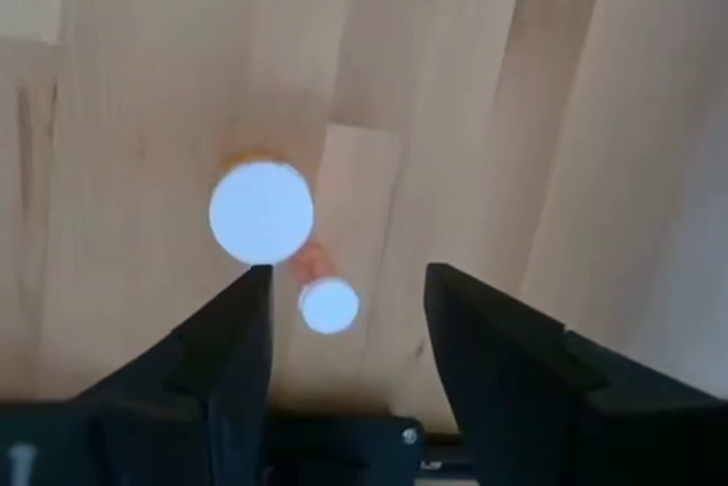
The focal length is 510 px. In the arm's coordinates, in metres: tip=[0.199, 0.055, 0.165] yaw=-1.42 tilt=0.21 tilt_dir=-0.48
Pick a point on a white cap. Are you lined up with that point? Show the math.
White cap: at (260, 200)
Where the gripper would land: (294, 190)
Gap right in the image ≈ -0.014 m
Gap up in the image ≈ -0.004 m
Image right, in the arm's axes = (cos(yaw), sin(yaw)) = (cos(-1.42), sin(-1.42)) = (0.150, -0.989)
Image up, in the arm's axes = (-sin(yaw), cos(yaw)) = (0.989, 0.150)
Move = gap right * image right + gap up * image up = -0.014 * (0.150, -0.989) + (-0.004) * (0.989, 0.150) = (-0.006, 0.013) m
Goal = tip + move = (0.199, 0.055) + (-0.006, 0.013) = (0.193, 0.068) m
Distance to move = sqrt((-0.006)^2 + 0.013^2) = 0.014 m
Lined up (within 0.02 m)? 0.014 < 0.02, so yes
